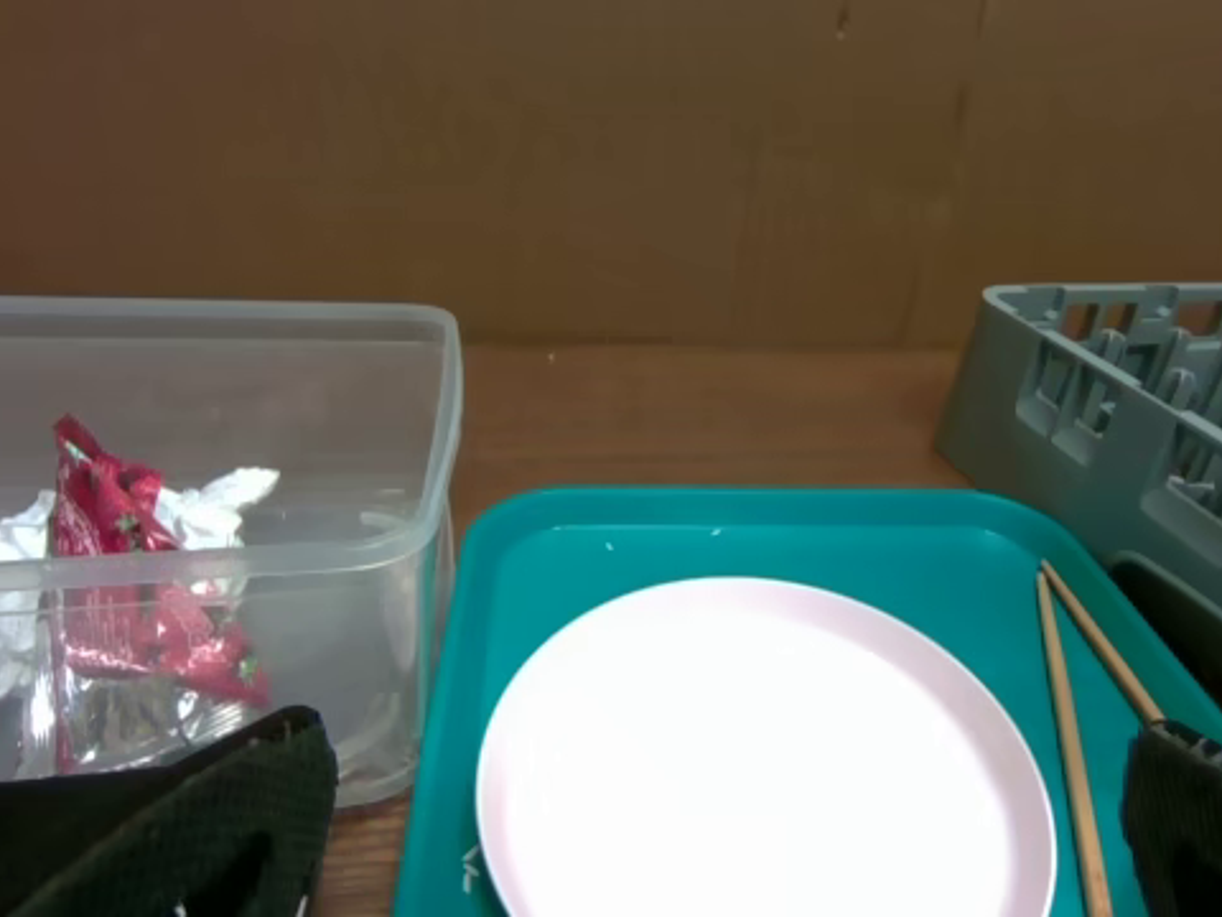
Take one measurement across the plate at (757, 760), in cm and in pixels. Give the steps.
True size ≈ 18.7 cm
Opposite edges: (482, 747), (1027, 747)
Apparent size = 1027 - 482 = 545 px
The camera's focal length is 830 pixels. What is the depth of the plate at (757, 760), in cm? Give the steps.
Depth = focal length × true size / apparent size = 830 × 18.7 / 545 = 28.5 cm
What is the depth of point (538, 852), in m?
0.25
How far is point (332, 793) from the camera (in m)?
0.10
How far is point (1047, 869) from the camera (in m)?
0.26
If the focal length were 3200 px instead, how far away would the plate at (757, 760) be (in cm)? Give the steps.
Depth = focal length × true size / apparent size = 3200 × 18.7 / 545 = 109.8 cm
